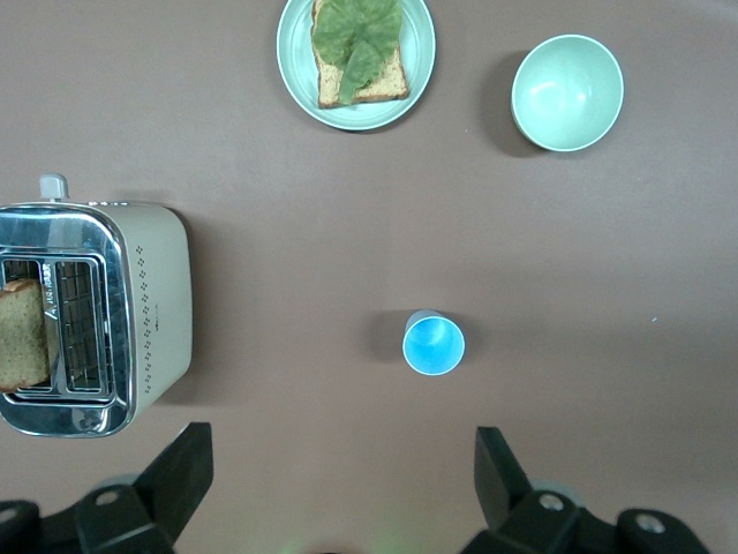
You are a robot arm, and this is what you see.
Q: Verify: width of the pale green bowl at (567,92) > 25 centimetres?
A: No.
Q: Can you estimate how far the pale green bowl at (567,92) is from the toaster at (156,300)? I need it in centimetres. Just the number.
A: 57.2
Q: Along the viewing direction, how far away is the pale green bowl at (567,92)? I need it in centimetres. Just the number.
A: 57.7
